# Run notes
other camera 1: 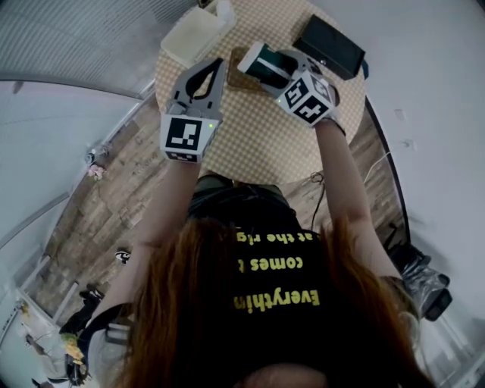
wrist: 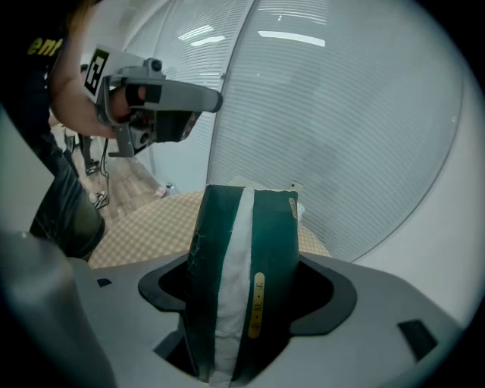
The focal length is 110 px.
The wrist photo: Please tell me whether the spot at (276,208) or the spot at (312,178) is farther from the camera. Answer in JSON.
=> {"value": "spot at (312,178)"}
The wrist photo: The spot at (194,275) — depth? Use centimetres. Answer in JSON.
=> {"value_cm": 6.6}
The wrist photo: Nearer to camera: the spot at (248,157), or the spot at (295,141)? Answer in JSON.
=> {"value": "spot at (295,141)"}
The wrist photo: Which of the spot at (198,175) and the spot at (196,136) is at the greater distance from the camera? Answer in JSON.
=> {"value": "spot at (198,175)"}
